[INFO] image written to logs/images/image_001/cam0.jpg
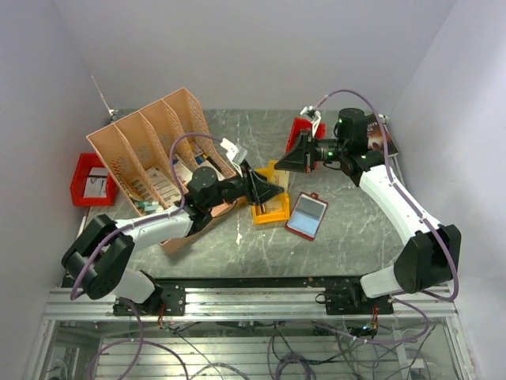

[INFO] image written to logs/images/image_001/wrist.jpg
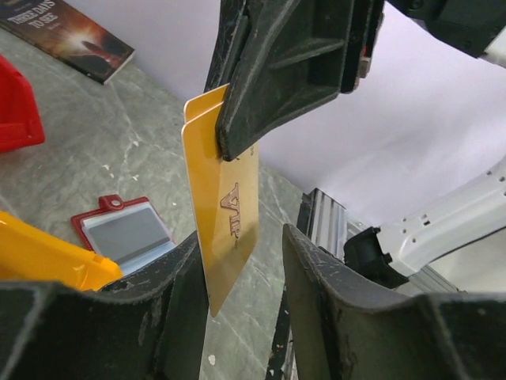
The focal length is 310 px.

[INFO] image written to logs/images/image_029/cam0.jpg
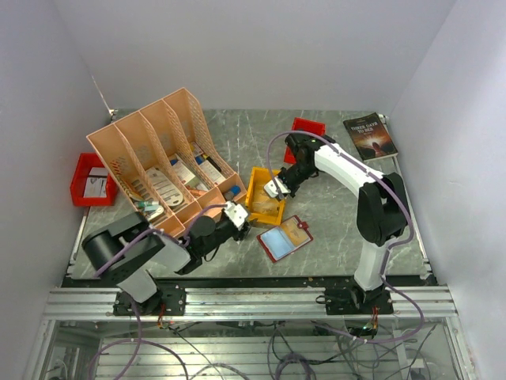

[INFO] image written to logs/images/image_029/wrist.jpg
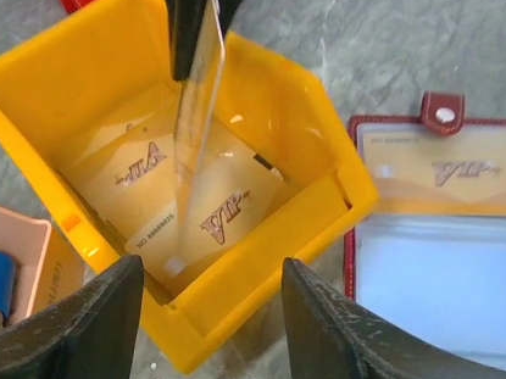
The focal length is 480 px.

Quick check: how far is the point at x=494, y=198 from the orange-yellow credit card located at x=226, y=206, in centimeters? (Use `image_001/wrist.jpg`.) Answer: Roughly 35.8 cm.
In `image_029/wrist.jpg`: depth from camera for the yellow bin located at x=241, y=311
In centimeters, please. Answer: Roughly 19.7 cm.
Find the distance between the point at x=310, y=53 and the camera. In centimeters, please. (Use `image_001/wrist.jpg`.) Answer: Roughly 12.8 cm.
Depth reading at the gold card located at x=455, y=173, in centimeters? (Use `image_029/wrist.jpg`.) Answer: Roughly 25.4 cm.
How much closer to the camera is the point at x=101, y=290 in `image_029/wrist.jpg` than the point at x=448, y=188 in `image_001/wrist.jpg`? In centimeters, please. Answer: 55.7 cm.
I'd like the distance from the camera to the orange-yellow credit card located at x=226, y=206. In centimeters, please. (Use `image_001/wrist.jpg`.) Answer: Roughly 12.0 cm.
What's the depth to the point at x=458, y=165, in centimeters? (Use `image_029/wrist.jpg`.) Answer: Roughly 25.7 cm.
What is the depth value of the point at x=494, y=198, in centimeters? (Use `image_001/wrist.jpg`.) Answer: Roughly 34.2 cm.
